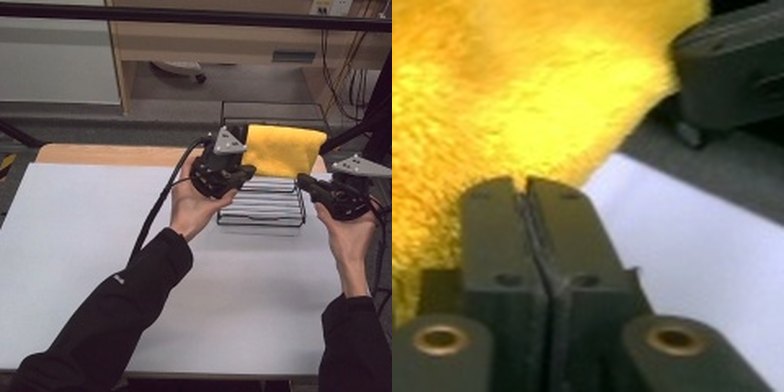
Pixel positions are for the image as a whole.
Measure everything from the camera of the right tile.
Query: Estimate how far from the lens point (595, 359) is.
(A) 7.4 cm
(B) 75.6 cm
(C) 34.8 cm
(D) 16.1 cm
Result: A
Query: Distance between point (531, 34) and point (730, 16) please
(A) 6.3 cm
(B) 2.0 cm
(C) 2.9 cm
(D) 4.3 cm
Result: A
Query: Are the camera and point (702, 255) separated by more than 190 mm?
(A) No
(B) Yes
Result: B
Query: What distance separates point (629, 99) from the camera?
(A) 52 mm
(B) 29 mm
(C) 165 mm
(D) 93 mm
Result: C
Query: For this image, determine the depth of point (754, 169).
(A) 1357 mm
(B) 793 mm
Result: A
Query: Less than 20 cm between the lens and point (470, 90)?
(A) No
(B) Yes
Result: B
